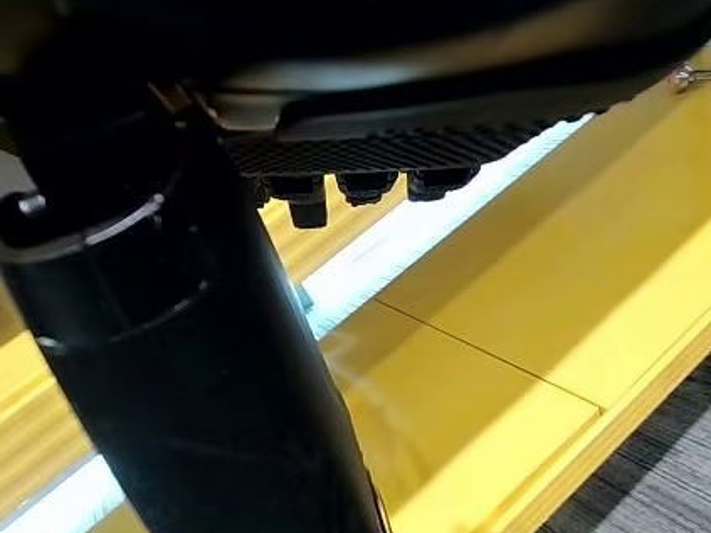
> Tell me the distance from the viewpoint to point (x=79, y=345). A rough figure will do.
6 centimetres
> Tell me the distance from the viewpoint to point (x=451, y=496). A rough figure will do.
50 centimetres
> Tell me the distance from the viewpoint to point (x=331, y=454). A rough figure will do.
7 centimetres
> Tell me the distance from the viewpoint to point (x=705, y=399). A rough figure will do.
67 centimetres
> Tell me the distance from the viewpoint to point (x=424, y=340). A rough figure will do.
71 centimetres
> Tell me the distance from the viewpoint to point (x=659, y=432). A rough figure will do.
66 centimetres
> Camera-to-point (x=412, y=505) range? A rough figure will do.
51 centimetres
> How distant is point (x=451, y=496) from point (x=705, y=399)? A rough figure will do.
39 centimetres
